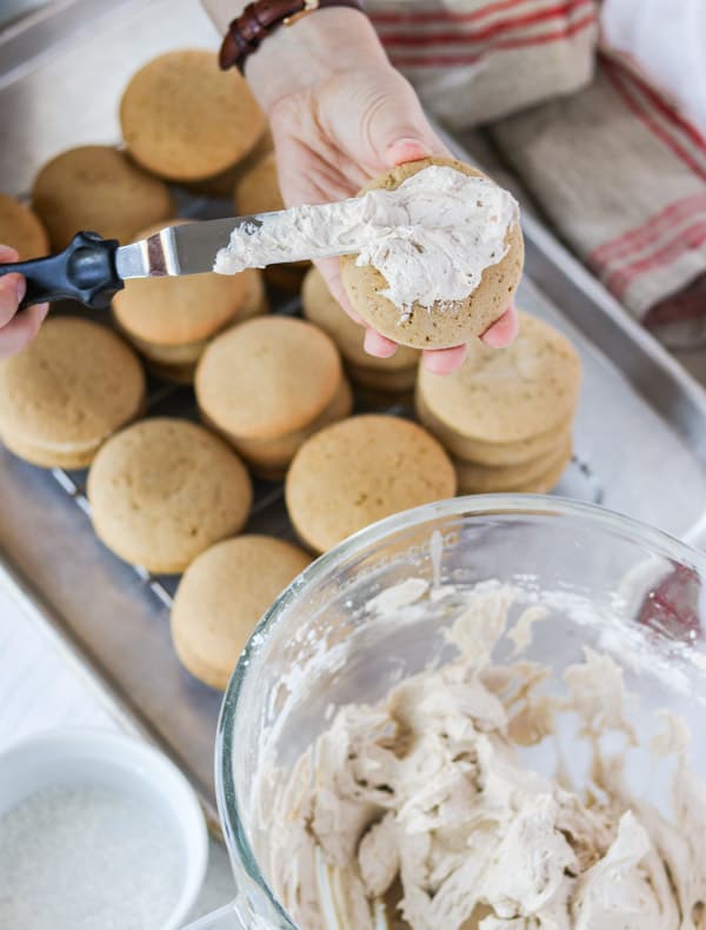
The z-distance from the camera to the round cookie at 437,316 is 664 millimetres.
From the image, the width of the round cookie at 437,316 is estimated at 73 millimetres.
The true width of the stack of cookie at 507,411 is 82 millimetres.
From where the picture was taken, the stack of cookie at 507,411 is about 802 millimetres away.
